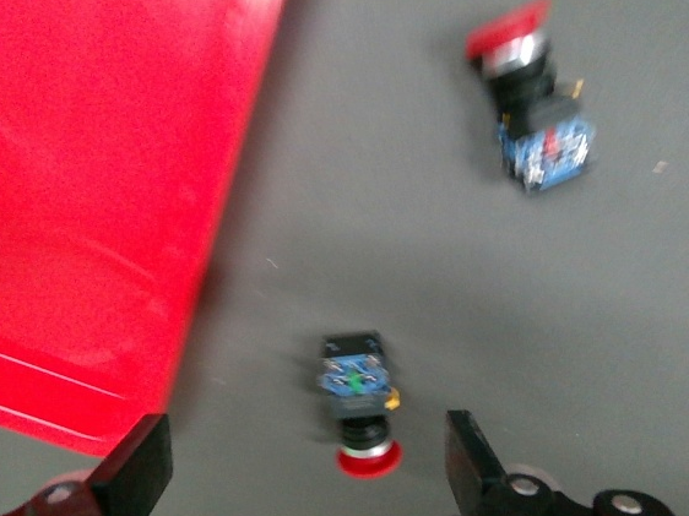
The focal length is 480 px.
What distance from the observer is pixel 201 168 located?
24.7cm

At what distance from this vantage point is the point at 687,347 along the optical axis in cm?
26.3

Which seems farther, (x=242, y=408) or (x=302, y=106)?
(x=242, y=408)

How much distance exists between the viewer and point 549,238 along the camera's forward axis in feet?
0.823

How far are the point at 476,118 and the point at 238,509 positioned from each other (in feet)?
0.932

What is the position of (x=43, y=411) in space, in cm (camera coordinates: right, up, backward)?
(-17.8, -9.0, -27.5)

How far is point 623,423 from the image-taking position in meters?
0.279

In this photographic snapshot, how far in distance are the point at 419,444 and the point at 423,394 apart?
35 mm

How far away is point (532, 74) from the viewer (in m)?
0.207

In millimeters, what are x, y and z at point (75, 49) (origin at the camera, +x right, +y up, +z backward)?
(-134, 104, -235)

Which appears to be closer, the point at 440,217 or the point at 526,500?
the point at 526,500

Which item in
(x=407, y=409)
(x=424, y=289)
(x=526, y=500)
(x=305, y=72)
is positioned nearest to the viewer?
(x=526, y=500)

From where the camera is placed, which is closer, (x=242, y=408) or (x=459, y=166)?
(x=459, y=166)

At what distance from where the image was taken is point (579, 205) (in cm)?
24.5

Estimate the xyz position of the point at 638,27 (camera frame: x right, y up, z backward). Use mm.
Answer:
(136, 107, -221)

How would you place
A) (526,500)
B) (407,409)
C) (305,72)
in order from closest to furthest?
(526,500), (305,72), (407,409)

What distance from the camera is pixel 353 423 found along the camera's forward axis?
26.1 centimetres

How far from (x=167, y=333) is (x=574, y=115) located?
23.3 centimetres

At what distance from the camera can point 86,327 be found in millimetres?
279

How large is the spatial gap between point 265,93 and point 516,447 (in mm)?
250

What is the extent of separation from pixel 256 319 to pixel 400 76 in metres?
0.152

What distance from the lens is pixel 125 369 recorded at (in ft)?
0.931

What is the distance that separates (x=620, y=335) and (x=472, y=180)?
12.2 centimetres
